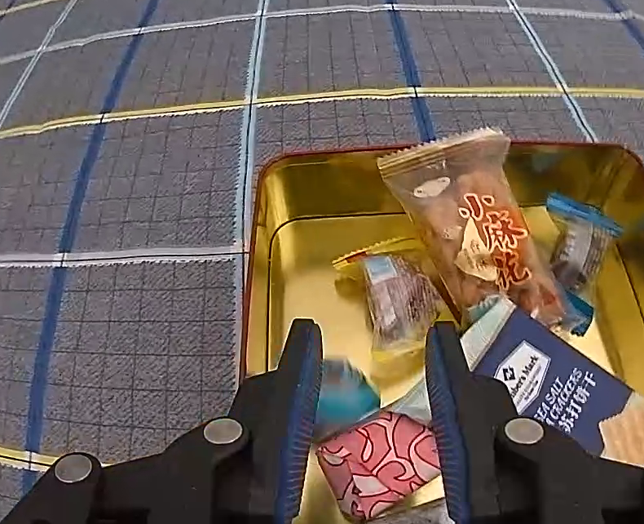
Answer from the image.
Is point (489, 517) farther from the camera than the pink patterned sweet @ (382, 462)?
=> No.
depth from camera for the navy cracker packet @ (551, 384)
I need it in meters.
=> 0.162 m.
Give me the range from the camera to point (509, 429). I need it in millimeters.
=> 74 mm.
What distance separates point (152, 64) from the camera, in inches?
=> 13.1 in.
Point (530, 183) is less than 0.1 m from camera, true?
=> No.
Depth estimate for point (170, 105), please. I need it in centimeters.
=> 30.6 cm.
